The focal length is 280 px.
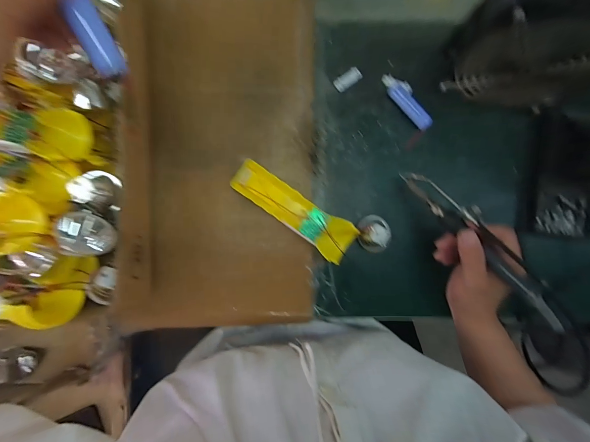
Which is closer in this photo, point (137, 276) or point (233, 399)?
point (233, 399)

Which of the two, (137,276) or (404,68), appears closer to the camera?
(137,276)

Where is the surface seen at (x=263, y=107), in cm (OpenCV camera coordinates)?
(-4.0, -14.7, 36.6)

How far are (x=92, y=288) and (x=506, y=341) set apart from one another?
1.452 feet

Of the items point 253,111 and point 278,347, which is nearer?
point 278,347

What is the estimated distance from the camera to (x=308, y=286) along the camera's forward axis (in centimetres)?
36.0

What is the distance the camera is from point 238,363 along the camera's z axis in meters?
0.29

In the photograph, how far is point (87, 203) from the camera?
10.43 inches

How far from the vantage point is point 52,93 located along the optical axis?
27.1cm

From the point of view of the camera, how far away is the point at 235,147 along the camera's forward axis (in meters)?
0.36

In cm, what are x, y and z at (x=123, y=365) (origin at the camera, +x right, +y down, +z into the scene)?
(-31.3, 26.3, 51.5)

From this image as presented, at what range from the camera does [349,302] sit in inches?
14.38

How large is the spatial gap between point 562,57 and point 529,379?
32.7cm

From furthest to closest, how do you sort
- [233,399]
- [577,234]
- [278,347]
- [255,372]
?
[577,234]
[278,347]
[255,372]
[233,399]

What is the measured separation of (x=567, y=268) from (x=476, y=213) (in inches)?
6.54

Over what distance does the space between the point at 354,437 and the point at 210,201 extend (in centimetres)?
28.1

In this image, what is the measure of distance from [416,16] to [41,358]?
2.048 feet

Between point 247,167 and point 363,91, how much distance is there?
0.18 m

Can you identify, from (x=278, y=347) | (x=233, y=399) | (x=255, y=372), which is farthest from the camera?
(x=278, y=347)

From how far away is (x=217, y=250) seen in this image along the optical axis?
0.35 metres

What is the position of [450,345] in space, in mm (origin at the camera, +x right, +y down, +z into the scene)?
(225, 181, 410)

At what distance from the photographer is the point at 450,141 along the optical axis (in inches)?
15.01

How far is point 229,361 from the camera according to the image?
0.29 meters
